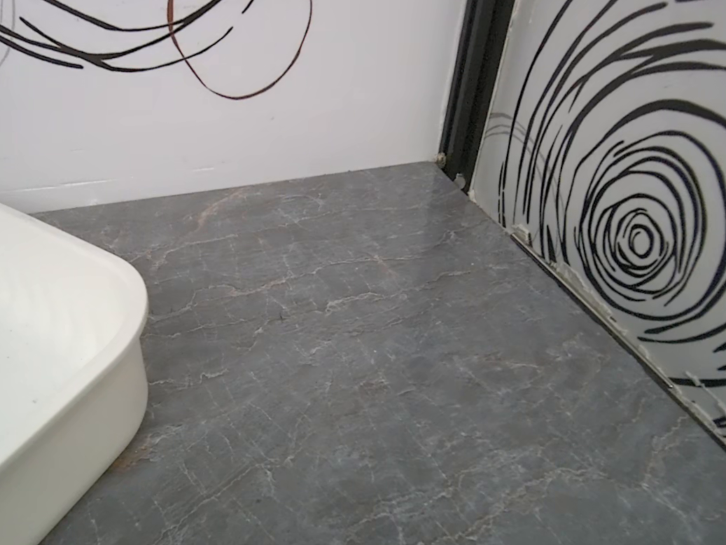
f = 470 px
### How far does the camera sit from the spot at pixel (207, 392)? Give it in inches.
Maybe 9.6in.

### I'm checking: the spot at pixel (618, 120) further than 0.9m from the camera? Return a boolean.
False

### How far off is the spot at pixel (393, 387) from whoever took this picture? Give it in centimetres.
Its depth is about 26.2cm.

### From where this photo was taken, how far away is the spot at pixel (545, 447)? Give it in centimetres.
The depth is 24.3cm.

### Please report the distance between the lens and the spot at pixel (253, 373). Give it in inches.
10.2in or so.

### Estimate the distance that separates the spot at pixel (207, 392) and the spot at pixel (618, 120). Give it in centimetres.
approx 32.4cm

